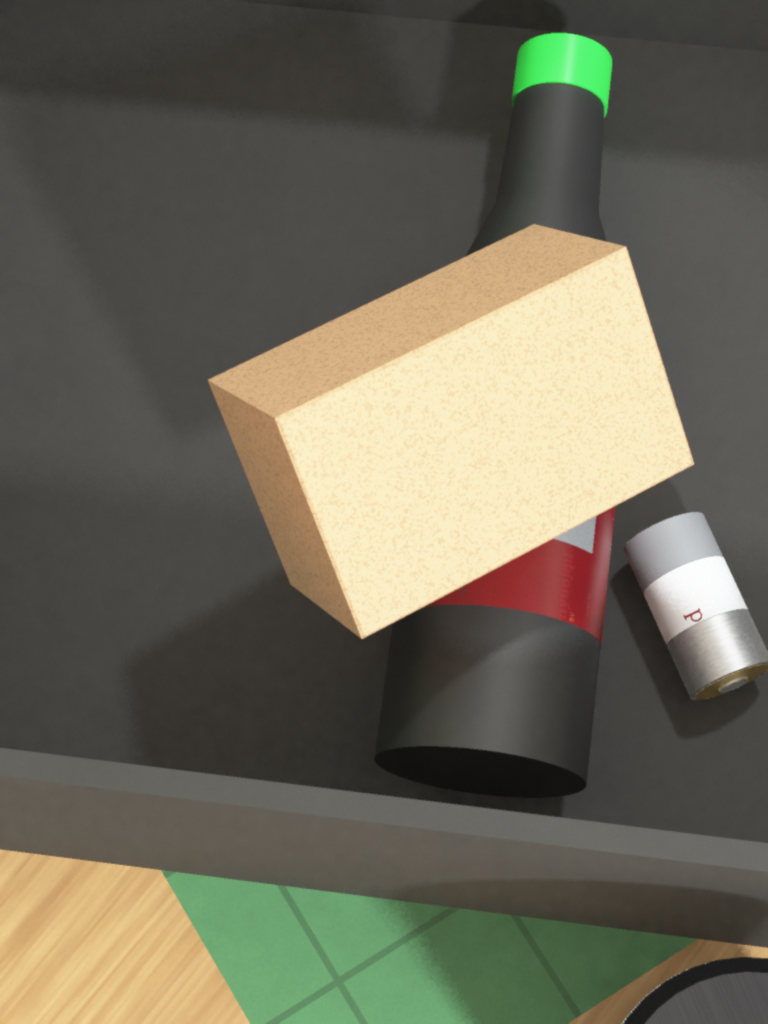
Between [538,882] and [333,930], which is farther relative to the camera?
[333,930]

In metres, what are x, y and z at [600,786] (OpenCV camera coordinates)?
(0.064, 0.081, 0.607)

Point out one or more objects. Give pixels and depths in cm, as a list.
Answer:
- battery (697, 606): 59.8 cm

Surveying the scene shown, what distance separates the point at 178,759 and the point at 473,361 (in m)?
0.173

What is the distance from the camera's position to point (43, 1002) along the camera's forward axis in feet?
1.954

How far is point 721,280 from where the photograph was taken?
2.164ft

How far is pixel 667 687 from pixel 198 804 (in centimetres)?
17.7

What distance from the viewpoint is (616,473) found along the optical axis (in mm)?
535

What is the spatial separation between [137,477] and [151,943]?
14.4 centimetres

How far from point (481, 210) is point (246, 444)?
0.565 ft

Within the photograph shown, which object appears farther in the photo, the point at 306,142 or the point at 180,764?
the point at 306,142

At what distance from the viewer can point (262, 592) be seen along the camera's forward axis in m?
0.631

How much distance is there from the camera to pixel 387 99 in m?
0.686

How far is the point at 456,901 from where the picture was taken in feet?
1.930

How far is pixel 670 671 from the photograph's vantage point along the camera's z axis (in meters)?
0.618

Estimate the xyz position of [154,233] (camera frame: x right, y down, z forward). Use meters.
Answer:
(-0.075, -0.091, 0.672)

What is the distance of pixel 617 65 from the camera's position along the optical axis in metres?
0.687

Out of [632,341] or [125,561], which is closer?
[632,341]
